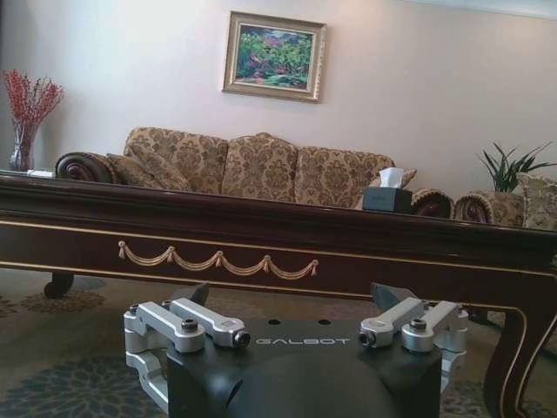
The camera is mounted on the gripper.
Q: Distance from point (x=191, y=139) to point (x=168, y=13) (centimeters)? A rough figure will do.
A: Somewhere around 109cm.
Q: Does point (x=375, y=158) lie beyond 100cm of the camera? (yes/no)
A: yes
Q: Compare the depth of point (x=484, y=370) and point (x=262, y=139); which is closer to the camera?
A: The nearer one is point (x=484, y=370).
